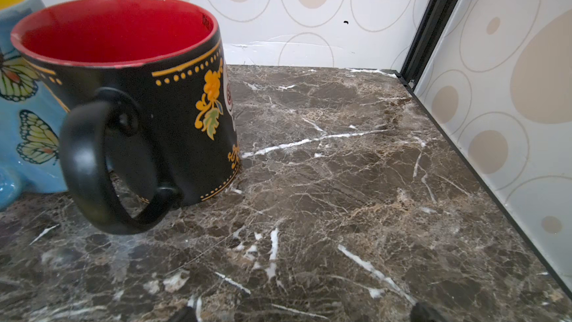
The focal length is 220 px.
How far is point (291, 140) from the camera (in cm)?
25.7
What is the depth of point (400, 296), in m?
0.166
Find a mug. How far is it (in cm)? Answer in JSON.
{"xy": [141, 37], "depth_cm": 17.0}
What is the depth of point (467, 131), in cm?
34.3
